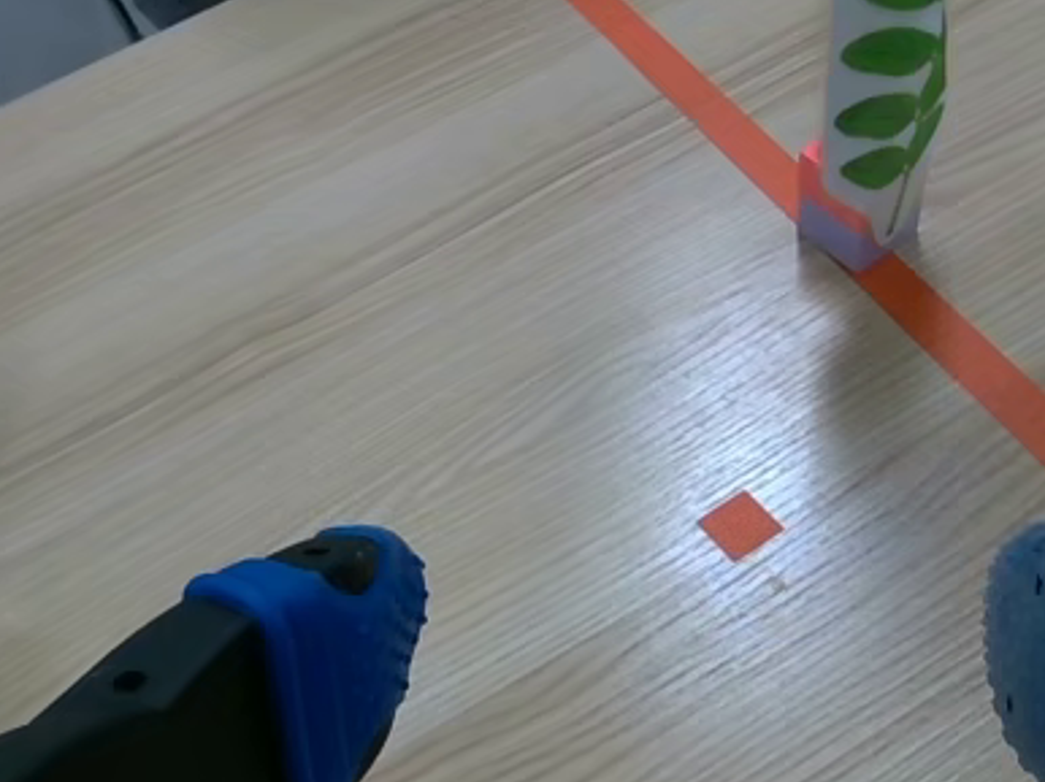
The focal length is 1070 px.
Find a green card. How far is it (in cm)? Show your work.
Location: (883, 23)
Edge pixels: (834, 46), (945, 53)
Apparent size = √((945 − 834)² + (53 − 46)²) = 111 px
Actual size ≈ 3.4 cm
Distance = focal length × actual size / apparent size = 1070 × 3.4 / 111 = 32.8 cm
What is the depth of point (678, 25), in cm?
46.9
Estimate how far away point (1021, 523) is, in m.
0.33
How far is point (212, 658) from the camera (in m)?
0.09
